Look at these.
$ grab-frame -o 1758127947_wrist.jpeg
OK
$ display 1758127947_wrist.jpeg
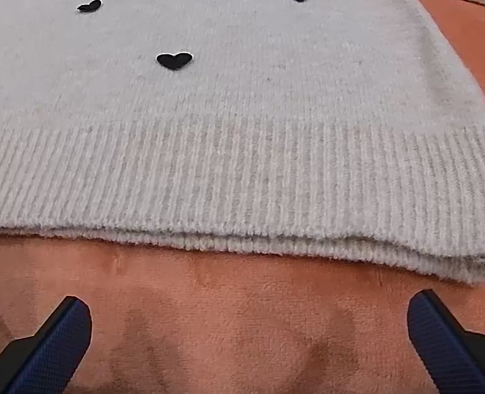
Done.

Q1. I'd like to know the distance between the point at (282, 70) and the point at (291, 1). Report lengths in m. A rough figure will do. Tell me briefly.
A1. Around 0.09 m.

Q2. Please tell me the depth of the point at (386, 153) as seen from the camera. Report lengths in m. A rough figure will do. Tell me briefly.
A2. 0.17 m from the camera.

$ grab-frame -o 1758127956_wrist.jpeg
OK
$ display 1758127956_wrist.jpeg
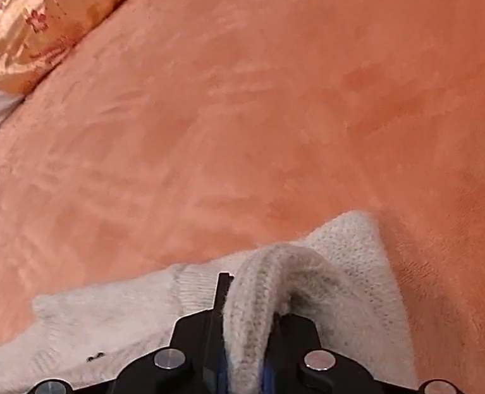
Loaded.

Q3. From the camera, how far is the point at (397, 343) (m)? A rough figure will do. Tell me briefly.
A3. The camera is 0.11 m from the point at (397, 343).

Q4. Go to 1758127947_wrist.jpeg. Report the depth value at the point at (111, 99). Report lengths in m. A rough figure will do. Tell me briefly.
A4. Maybe 0.19 m.

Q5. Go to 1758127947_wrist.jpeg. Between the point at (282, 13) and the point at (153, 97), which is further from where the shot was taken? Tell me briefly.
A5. It's the point at (282, 13).

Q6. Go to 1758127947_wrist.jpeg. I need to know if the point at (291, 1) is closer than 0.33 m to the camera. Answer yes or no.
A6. yes

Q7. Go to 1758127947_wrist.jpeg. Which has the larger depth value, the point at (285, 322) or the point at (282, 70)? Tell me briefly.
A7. the point at (282, 70)

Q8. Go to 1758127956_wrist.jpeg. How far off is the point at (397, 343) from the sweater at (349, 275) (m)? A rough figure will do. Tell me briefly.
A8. About 0.03 m.

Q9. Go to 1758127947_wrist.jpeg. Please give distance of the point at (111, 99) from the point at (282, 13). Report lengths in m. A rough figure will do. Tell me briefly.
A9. 0.14 m or so.

